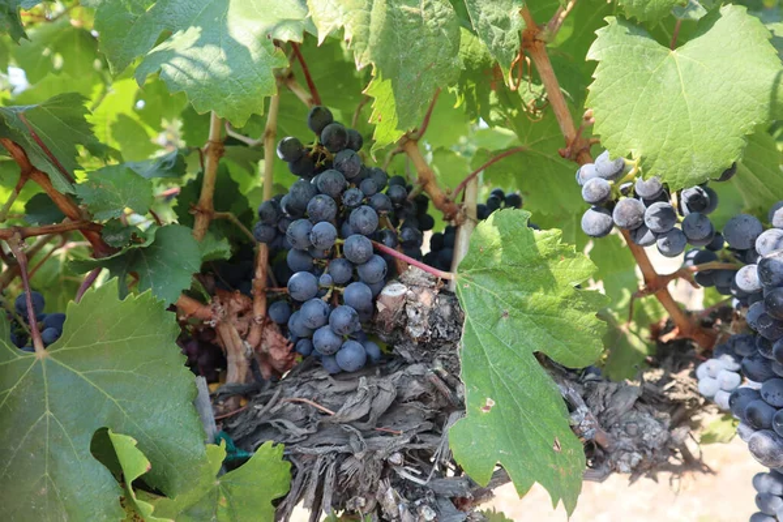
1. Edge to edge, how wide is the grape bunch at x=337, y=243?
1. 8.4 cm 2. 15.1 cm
1
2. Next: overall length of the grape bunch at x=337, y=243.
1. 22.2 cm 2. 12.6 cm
2
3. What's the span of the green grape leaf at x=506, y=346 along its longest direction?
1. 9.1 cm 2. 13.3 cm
2
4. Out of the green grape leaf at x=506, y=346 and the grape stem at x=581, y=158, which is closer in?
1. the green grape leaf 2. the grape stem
1
